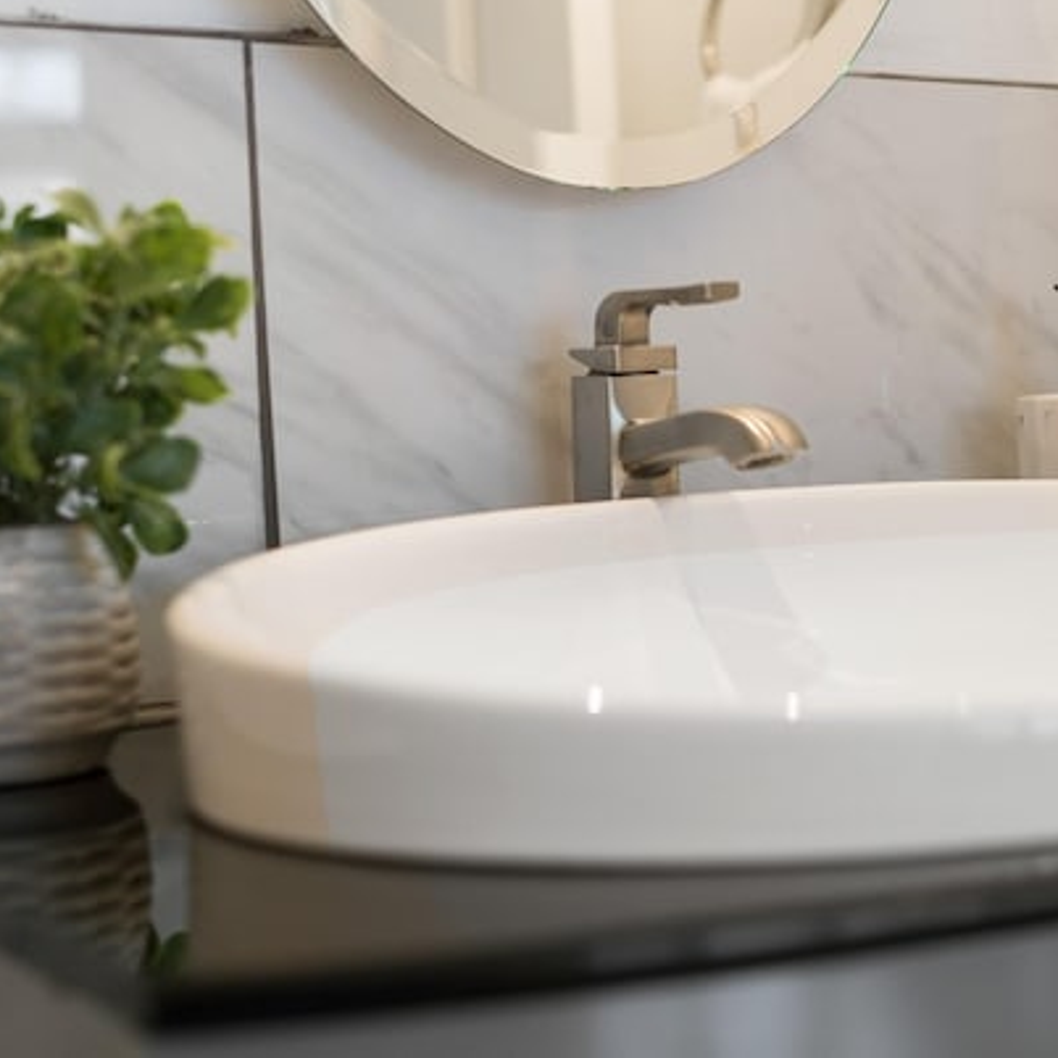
For this image, determine the depth of the faucet spout at [709, 440]. Give it in meters. Roughly is fine. Reply in plain English. Answer: I'd say 1.3 metres.
I'd like the distance from the camera to the chrome faucet at [648, 409]. Give it in meters. Roughly is fine. Reply in plain English. Answer: 1.4 metres.
